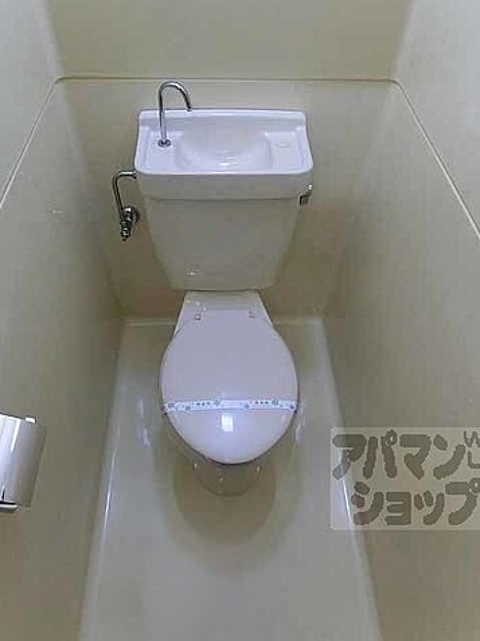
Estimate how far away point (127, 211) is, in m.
1.239
